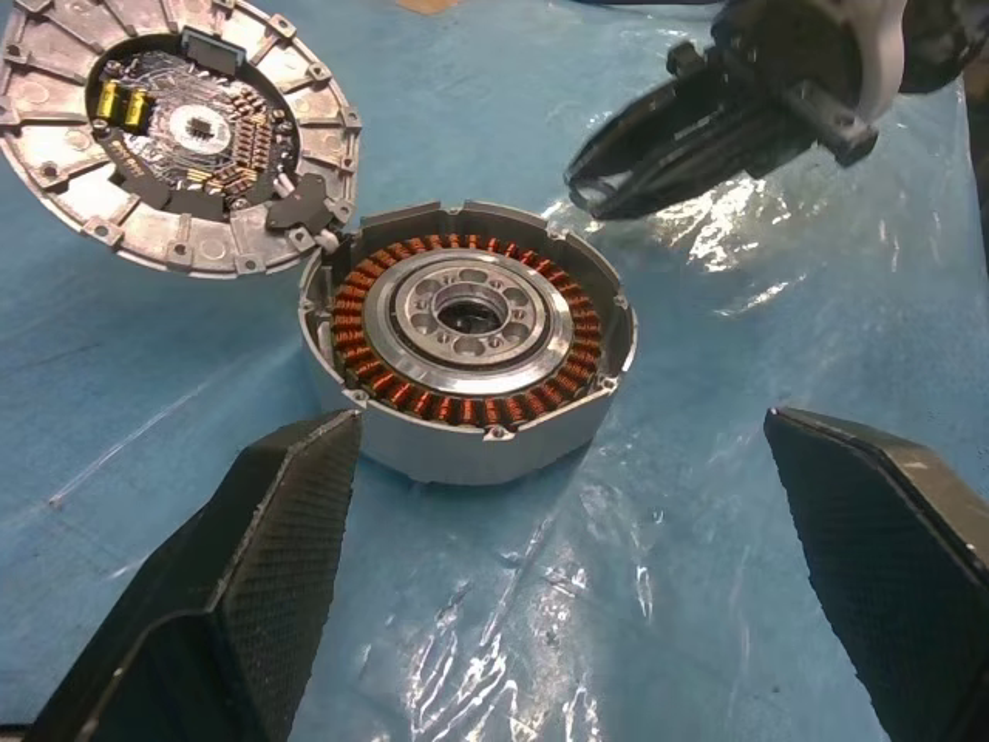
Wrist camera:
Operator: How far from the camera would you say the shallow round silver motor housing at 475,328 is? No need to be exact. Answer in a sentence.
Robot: The depth of the shallow round silver motor housing at 475,328 is 17 centimetres.
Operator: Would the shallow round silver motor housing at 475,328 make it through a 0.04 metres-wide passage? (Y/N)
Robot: N
